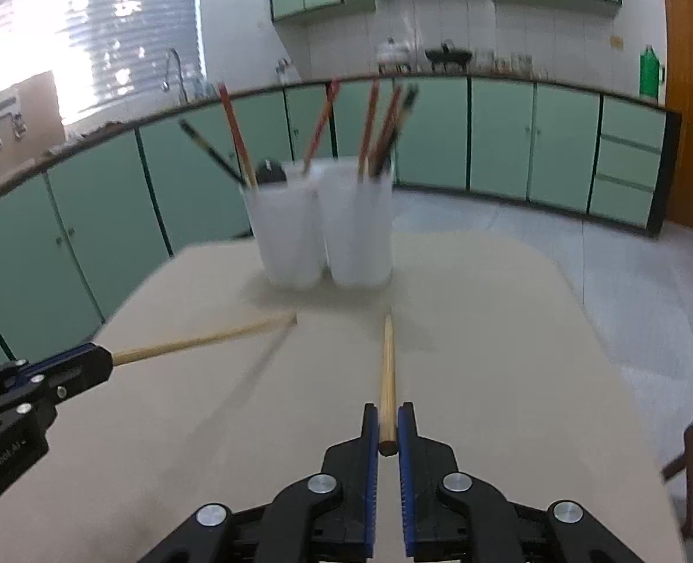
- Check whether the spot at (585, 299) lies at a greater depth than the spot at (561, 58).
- No.
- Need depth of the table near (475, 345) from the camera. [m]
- Approx. 0.283 m.
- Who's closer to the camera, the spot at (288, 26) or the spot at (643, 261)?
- The spot at (643, 261).
